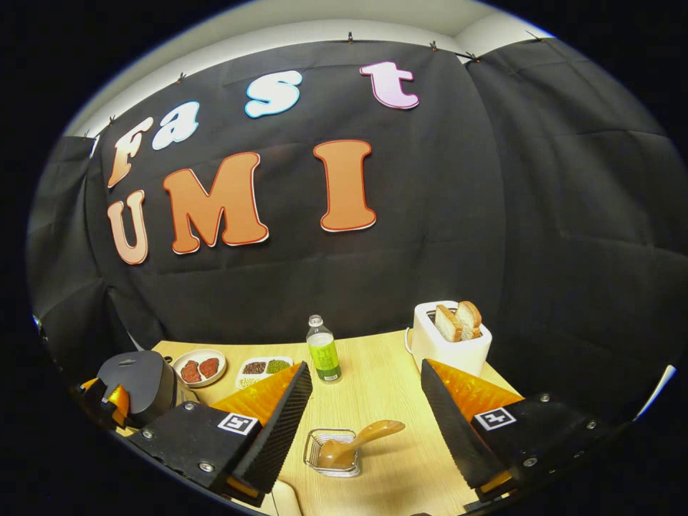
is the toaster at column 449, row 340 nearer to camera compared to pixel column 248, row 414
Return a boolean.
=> False
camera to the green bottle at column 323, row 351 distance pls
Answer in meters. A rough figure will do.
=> About 0.45 m
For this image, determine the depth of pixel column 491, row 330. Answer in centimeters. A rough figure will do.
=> About 72 cm
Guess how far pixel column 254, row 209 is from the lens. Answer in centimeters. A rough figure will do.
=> About 62 cm
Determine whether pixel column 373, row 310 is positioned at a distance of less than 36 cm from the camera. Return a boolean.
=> False
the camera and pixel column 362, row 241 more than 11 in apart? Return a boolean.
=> True
